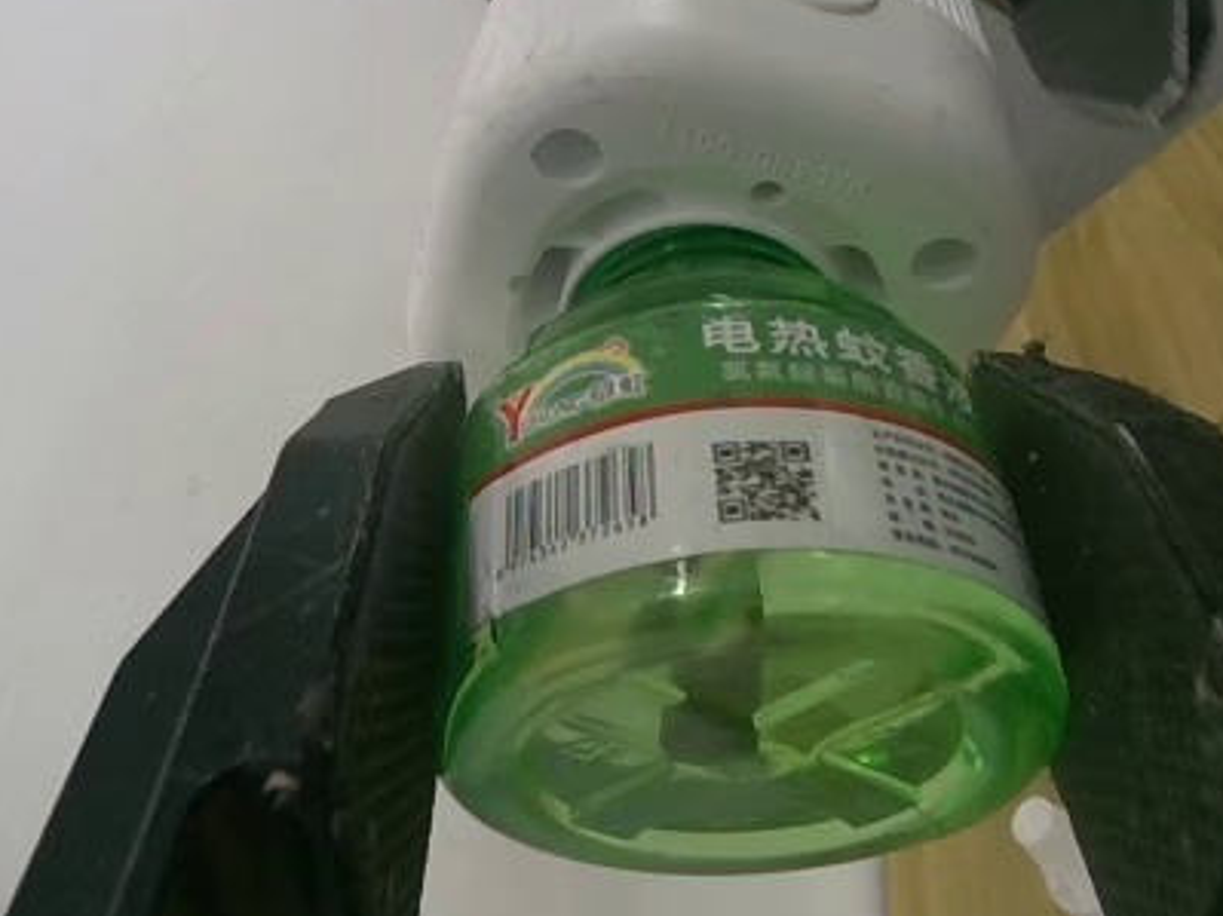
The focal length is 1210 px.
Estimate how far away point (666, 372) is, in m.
0.077
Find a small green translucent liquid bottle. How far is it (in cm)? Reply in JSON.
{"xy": [761, 651], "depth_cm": 7.1}
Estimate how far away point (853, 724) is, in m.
0.079
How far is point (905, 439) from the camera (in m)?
0.076
